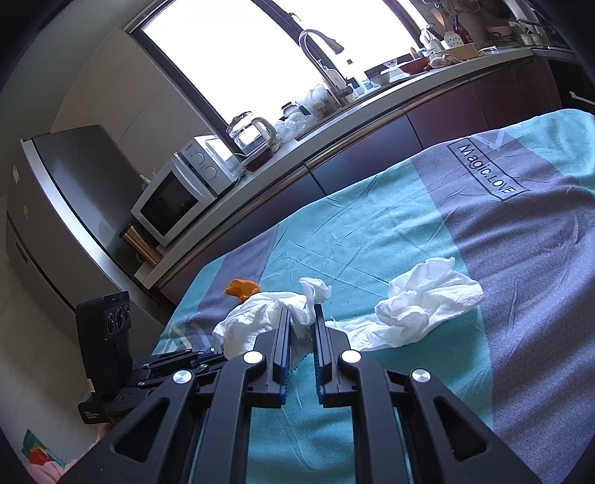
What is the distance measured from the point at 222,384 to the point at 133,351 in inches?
48.16

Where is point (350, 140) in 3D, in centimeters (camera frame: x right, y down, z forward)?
(14.1, -32.0, 55.4)

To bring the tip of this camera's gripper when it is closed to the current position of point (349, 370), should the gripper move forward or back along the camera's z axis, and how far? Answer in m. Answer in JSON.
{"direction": "back", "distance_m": 0.057}

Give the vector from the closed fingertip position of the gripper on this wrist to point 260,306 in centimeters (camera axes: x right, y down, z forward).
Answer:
(-2.4, -0.7, 0.4)

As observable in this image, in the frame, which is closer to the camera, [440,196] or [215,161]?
[440,196]

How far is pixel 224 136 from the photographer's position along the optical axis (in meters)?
1.044

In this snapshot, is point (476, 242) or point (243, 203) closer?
point (476, 242)

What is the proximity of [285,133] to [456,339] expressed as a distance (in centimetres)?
103.7

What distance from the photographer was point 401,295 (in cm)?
13.2

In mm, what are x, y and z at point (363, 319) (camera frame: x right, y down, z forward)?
(52, 49, 174)

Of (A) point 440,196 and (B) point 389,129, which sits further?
(B) point 389,129

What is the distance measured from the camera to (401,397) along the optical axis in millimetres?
62

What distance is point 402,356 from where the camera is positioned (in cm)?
13.1

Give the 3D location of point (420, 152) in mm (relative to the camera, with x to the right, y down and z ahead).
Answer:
(181, -157, 280)

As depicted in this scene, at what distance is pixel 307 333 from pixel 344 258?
0.481 ft

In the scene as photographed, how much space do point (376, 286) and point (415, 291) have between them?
0.062m

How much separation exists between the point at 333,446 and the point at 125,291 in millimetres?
229

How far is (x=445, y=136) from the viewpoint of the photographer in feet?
1.742

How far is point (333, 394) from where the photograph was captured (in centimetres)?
6.5

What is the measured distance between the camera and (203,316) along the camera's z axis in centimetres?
34.8

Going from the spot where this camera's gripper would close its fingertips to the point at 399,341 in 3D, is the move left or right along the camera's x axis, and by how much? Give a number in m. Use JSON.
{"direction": "right", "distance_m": 0.061}

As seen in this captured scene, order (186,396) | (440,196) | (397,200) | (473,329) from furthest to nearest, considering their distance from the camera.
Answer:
(397,200) > (440,196) > (473,329) > (186,396)

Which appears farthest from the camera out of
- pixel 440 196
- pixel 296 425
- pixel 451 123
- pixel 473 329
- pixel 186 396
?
pixel 451 123

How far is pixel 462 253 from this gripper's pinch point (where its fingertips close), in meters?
0.139

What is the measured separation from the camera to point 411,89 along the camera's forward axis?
1.528 feet

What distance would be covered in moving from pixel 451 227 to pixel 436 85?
2.072 ft

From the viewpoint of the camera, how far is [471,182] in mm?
193
